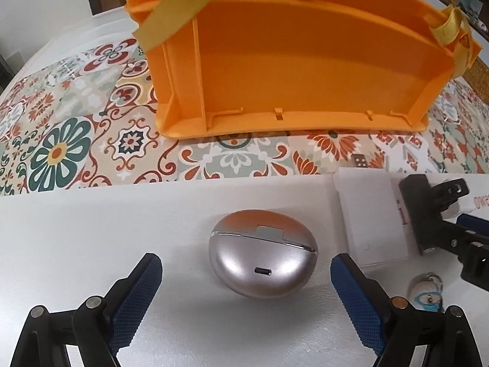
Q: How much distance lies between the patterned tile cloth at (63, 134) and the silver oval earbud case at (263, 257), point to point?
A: ~23.8cm.
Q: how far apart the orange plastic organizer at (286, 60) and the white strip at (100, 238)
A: ~18.1cm.
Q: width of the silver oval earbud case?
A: ~6.2cm.
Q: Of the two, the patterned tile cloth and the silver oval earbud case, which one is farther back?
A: The patterned tile cloth.
